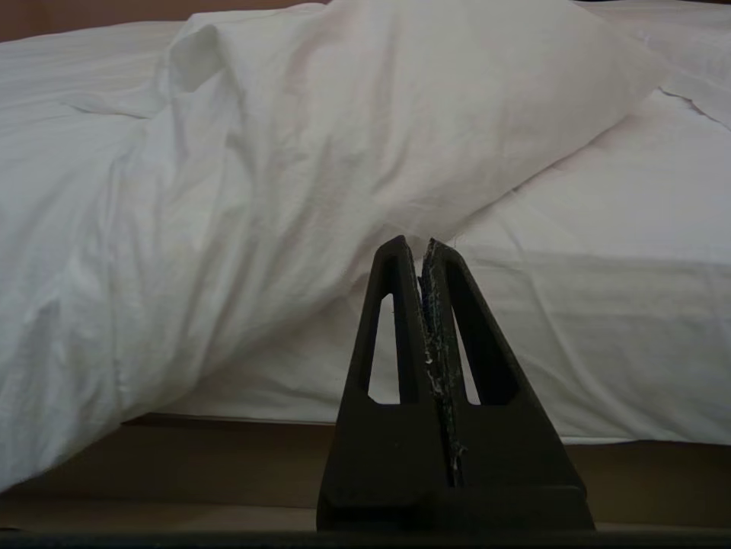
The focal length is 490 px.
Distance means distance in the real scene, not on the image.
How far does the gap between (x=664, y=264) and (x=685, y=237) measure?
0.044 m

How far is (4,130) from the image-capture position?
0.627m

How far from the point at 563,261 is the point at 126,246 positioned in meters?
0.398

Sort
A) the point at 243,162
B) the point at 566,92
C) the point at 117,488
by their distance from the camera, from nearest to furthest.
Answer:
the point at 243,162 < the point at 566,92 < the point at 117,488

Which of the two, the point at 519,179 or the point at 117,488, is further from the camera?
the point at 117,488

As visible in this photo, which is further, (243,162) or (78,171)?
(78,171)

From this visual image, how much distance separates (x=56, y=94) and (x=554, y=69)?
30.57 inches

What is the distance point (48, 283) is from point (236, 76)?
0.264 metres

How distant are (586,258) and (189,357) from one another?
38.1 cm

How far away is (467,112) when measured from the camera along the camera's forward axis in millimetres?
478

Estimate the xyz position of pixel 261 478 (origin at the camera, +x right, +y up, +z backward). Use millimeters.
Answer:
(-157, -311, -752)

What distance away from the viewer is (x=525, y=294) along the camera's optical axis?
18.45 inches

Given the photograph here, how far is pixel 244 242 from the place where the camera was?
0.419m

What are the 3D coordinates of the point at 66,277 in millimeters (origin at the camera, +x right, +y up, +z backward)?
(-267, -2, -447)

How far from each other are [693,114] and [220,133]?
73.7cm

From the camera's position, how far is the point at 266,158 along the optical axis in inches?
16.24

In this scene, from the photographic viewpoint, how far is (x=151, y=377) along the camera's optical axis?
460 mm

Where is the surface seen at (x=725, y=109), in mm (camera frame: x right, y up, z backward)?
(541, 248, -706)

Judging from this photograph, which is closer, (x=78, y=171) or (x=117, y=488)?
(x=78, y=171)

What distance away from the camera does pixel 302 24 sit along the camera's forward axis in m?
0.473

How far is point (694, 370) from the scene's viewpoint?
47.6 cm

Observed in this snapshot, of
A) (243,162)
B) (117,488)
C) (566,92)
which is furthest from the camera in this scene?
(117,488)

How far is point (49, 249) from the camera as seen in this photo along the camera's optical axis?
0.500 m
